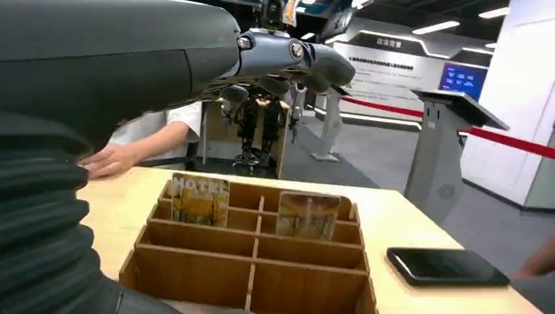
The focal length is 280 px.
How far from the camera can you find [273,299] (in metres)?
0.240

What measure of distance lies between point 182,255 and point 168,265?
0.62 inches

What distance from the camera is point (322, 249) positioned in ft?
0.822

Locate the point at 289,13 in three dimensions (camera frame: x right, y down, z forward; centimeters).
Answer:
(4.6, -92.9, 178.5)

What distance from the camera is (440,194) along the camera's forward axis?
4.673ft

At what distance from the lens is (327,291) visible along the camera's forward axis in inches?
9.35

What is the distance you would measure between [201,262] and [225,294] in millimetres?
36

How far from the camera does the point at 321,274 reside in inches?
9.12

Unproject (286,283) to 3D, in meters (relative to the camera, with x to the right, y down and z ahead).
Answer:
(0.004, 0.105, 0.235)

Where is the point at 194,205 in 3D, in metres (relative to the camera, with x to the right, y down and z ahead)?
(-0.082, 0.043, 0.261)

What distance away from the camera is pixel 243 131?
2.082m

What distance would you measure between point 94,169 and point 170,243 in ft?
1.400

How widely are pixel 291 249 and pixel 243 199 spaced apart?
0.073m

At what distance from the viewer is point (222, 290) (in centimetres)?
23.4

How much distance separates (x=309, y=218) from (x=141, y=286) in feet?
0.507

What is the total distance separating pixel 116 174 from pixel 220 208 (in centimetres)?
45.5

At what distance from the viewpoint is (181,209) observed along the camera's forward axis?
0.860 feet

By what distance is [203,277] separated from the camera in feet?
0.757
